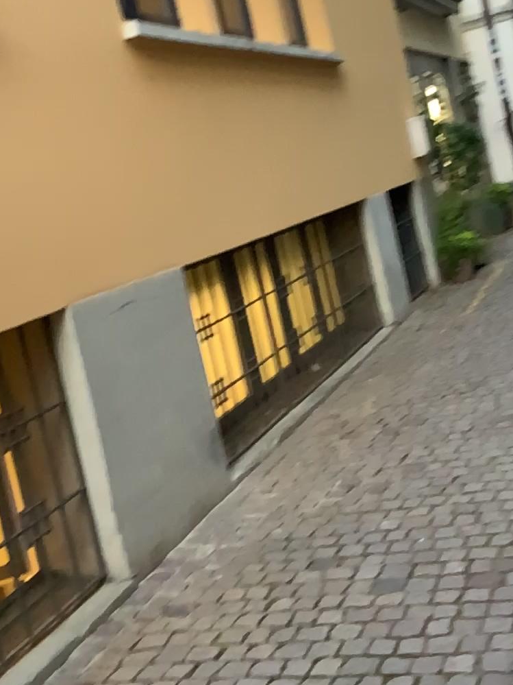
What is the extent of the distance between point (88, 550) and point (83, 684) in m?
0.79

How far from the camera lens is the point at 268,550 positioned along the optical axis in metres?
4.15

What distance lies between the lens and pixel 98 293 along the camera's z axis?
427cm

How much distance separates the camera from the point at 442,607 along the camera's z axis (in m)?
3.32

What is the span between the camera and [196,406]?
4.95m

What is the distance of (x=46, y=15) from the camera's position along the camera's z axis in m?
4.20

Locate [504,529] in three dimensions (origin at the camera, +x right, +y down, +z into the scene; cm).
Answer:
(85, 64, 381)

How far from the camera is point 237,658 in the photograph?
332 cm

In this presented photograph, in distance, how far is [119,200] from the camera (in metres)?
4.53

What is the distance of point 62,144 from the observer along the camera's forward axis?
4170mm

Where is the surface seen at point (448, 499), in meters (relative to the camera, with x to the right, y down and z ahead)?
(0.73, 0.59, 4.24)

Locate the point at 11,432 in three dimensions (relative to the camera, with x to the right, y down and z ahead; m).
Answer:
(-0.84, 0.30, 3.94)

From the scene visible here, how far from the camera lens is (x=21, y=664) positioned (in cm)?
353
